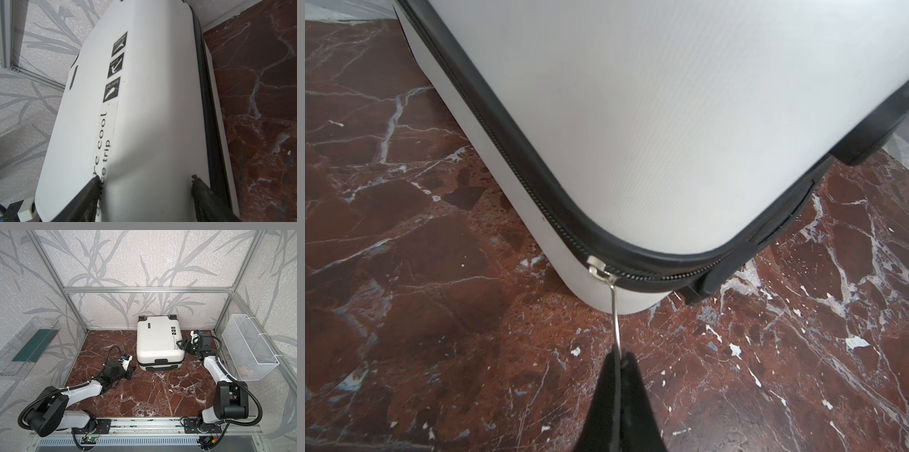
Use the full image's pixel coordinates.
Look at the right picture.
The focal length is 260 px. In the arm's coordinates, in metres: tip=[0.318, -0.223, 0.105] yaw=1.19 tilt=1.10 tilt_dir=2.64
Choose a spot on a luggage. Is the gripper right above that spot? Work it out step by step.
Luggage: at (653, 107)
Where the gripper would land: (583, 392)
Offset right in the image ~ -0.008 m (measured in the arm's xy plane; from this camera angle, the point appears right of the landing spot)
Offset up in the image ~ 0.045 m
Image right, in the arm's axes = (cos(yaw), sin(yaw)) = (cos(1.19), sin(1.19)) = (0.372, 0.928)
Image up, in the arm's axes = (-sin(yaw), cos(yaw)) = (-0.928, 0.372)
Move = offset right * image right + offset up * image up = -0.008 * (0.372, 0.928) + 0.045 * (-0.928, 0.372) = (-0.045, 0.009) m
Target = tip + move = (0.318, -0.223) + (-0.045, 0.009) = (0.273, -0.214) m
Length of the move = sqrt((-0.045)**2 + 0.009**2) = 0.046 m
Lined up (within 0.02 m)? 0.046 >= 0.02, so no
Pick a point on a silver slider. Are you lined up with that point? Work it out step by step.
Silver slider: at (596, 268)
Where the gripper would land: (583, 392)
Offset right in the image ~ -0.010 m (measured in the arm's xy plane; from this camera angle, the point appears right of the landing spot)
Offset up in the image ~ 0.034 m
Image right, in the arm's axes = (cos(yaw), sin(yaw)) = (cos(1.19), sin(1.19)) = (0.372, 0.928)
Image up, in the arm's axes = (-sin(yaw), cos(yaw)) = (-0.928, 0.372)
Move = offset right * image right + offset up * image up = -0.010 * (0.372, 0.928) + 0.034 * (-0.928, 0.372) = (-0.035, 0.003) m
Target = tip + move = (0.318, -0.223) + (-0.035, 0.003) = (0.283, -0.220) m
Length of the move = sqrt((-0.035)**2 + 0.003**2) = 0.035 m
Lined up (within 0.02 m)? 0.035 >= 0.02, so no
